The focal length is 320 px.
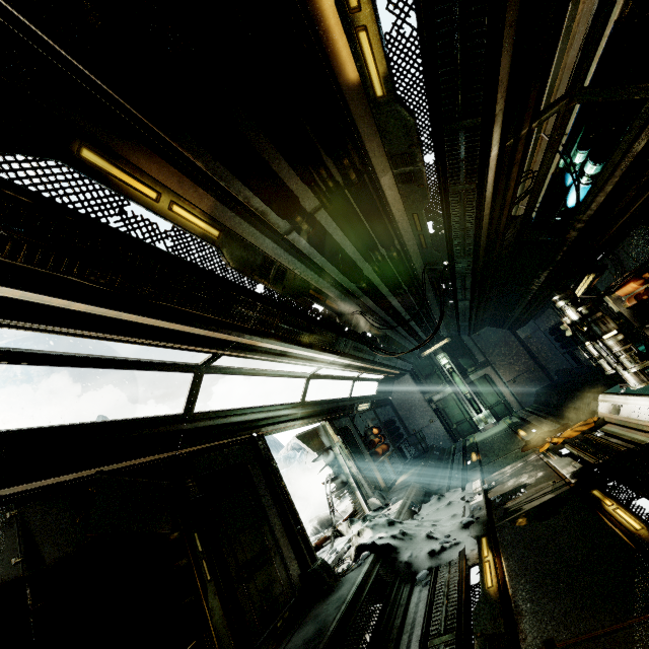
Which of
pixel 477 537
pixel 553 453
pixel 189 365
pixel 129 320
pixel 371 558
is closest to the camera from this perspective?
pixel 129 320

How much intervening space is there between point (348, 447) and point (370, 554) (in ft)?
11.6

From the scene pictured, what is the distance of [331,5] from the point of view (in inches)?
88.9

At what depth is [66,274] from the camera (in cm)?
239

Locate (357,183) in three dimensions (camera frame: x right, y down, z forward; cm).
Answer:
(40, -173, 396)

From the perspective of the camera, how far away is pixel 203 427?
4.94m

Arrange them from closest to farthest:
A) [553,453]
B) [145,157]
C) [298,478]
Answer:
[145,157] → [553,453] → [298,478]

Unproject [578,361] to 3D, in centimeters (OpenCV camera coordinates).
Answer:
(1089, 159, 1391)

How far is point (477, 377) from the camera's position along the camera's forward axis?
16062 mm

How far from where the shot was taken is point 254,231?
378cm

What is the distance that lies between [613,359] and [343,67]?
7454mm

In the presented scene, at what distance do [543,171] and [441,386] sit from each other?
13546 mm

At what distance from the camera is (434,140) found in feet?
11.1

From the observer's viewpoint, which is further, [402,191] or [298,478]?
[298,478]

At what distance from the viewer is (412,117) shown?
10.3 feet

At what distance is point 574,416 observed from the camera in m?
9.16

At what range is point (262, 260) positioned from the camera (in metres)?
4.18

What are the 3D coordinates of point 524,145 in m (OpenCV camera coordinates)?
(2.30, -2.05, 3.72)

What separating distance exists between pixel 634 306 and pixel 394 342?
6.58 metres

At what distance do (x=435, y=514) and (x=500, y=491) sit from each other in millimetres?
1489

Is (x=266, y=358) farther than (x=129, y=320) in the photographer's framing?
Yes

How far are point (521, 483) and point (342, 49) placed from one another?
7673 millimetres

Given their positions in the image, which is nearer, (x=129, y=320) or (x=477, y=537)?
(x=129, y=320)
